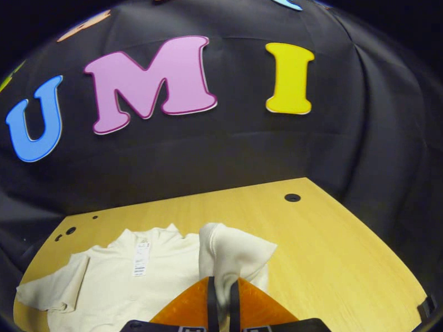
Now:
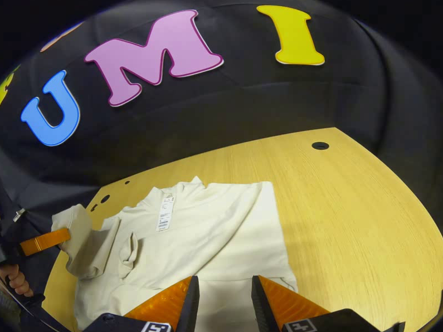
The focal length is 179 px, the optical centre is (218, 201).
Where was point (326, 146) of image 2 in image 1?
[298, 198]
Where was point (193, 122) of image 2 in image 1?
[173, 164]
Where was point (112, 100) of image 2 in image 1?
[97, 126]
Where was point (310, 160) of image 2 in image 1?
[283, 212]
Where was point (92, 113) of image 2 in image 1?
[73, 136]
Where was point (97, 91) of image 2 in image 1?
[84, 111]
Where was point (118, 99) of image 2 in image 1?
[104, 127]
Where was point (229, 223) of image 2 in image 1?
hidden
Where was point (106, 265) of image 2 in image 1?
[77, 303]
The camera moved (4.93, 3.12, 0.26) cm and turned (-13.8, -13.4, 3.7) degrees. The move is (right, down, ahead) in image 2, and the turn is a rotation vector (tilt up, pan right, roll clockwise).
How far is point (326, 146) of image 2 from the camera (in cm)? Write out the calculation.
In image 1: (298, 198)
Lens distortion: too large to triangulate
Depth ≈ 45.9 cm
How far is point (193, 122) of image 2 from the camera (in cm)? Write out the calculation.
In image 1: (173, 164)
Lens distortion: too large to triangulate
Depth ≈ 53.2 cm
